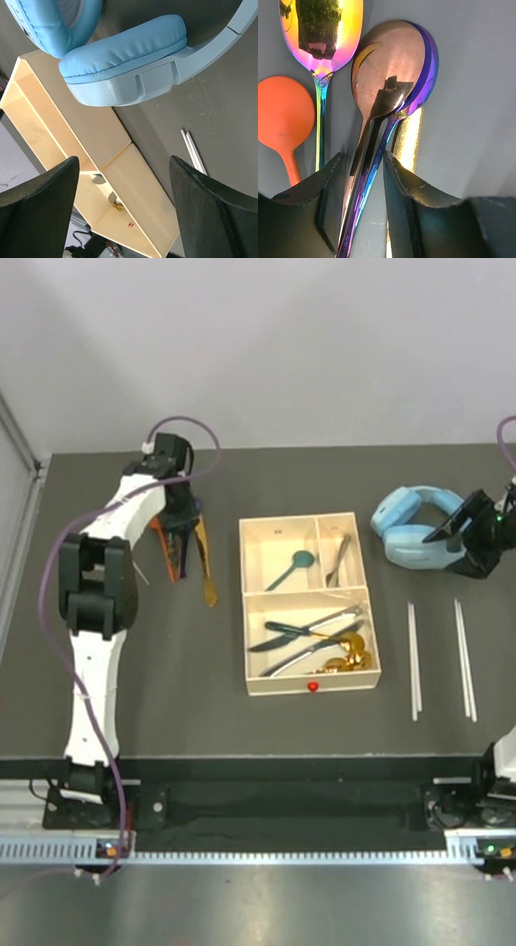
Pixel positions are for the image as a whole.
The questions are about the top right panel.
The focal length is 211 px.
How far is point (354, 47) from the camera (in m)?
0.11
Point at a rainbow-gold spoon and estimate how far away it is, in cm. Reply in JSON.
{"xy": [322, 32], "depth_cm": 10.2}
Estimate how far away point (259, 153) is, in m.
0.14
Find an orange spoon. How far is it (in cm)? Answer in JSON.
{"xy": [280, 113], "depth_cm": 12.3}
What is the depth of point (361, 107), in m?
0.12
